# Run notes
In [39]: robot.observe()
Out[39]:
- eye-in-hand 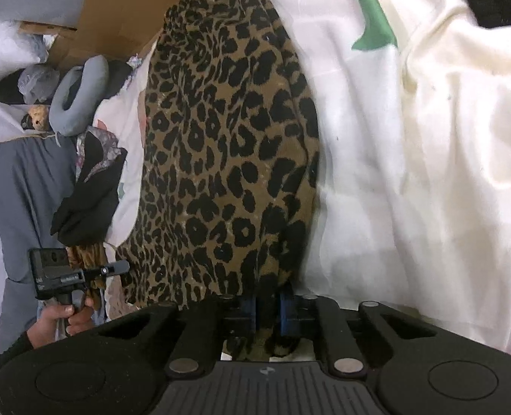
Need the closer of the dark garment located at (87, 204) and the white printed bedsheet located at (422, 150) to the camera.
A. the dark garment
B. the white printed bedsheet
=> B
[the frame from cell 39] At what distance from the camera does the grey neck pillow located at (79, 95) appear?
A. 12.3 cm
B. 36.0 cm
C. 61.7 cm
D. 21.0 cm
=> C
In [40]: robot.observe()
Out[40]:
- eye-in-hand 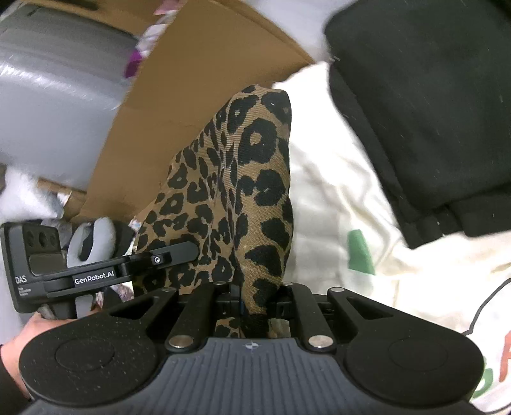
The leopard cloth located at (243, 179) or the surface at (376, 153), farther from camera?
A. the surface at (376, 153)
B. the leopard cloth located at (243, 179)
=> A
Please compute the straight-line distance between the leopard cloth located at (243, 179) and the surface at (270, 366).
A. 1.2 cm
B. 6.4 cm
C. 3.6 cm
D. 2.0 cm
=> B
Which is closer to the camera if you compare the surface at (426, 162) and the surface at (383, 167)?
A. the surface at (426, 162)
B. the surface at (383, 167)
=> A
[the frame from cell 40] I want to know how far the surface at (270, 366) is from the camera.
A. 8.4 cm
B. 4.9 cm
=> B
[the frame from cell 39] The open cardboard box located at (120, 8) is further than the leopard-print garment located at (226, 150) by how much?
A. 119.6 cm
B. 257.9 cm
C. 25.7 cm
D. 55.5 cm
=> C
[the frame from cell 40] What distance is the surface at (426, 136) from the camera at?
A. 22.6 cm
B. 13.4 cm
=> B
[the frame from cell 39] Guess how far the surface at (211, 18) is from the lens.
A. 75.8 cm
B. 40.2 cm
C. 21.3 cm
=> C
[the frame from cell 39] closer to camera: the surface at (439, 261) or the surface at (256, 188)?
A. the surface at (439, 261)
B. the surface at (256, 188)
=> A
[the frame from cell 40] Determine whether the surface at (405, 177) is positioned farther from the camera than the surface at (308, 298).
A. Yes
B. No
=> A
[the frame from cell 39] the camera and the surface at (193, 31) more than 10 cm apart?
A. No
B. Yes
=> B
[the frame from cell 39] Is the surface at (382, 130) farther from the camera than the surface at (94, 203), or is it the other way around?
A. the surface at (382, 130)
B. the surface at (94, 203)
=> B
